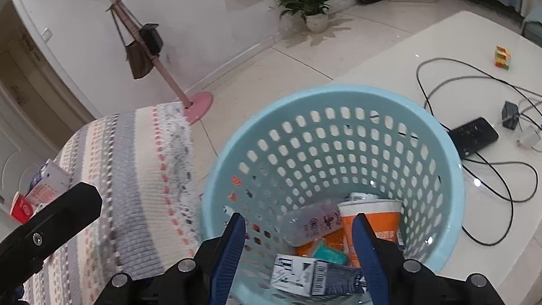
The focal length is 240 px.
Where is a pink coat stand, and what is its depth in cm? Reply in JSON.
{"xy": [157, 65], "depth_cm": 126.8}
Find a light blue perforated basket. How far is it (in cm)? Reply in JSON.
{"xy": [449, 158], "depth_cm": 19.3}
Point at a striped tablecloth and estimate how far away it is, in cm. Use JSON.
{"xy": [146, 174], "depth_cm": 20.1}
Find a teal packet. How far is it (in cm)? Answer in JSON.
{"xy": [329, 253], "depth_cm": 34.5}
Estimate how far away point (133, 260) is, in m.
0.143
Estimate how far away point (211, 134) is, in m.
1.403
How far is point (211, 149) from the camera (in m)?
1.326
